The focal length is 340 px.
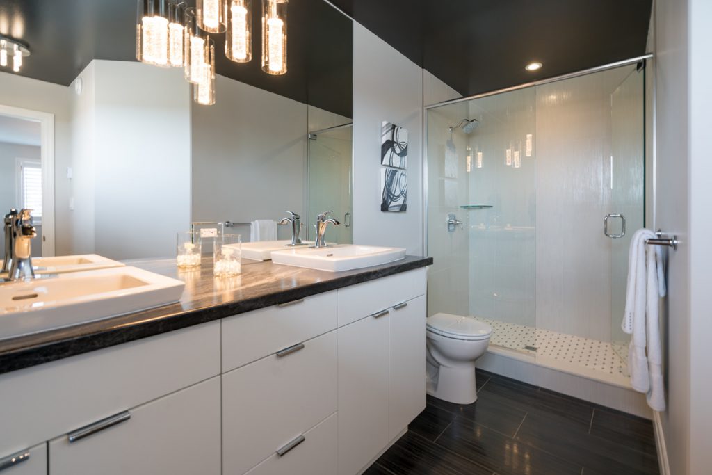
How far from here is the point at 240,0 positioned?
4.40 ft

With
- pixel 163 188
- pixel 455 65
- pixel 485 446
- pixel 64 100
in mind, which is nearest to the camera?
pixel 64 100

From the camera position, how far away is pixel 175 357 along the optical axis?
2.73 ft

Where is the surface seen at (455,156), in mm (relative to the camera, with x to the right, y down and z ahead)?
(945, -764, 3180)

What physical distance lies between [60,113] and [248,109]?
0.73 meters

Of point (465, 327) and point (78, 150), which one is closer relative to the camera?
point (78, 150)

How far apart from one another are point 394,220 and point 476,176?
120cm

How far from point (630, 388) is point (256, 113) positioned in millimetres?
2664

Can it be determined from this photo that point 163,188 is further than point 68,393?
Yes

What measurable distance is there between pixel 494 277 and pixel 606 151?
4.77 feet

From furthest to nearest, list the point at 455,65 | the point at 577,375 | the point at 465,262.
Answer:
the point at 465,262 → the point at 455,65 → the point at 577,375

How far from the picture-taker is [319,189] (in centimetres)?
203

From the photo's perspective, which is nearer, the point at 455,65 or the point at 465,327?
the point at 465,327

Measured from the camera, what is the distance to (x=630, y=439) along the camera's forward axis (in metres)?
1.80

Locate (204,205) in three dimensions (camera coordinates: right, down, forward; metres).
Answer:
(-0.67, -0.14, 1.49)

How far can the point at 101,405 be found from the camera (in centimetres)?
72

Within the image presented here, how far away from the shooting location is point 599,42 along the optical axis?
2.39 m

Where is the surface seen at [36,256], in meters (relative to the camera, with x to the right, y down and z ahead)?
(-1.04, 0.06, 1.10)

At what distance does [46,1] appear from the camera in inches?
43.4

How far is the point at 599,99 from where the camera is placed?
2965 millimetres

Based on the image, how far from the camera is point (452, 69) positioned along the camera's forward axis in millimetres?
2900

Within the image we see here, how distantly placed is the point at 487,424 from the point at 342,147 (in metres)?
1.88

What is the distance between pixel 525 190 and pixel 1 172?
3.28 metres
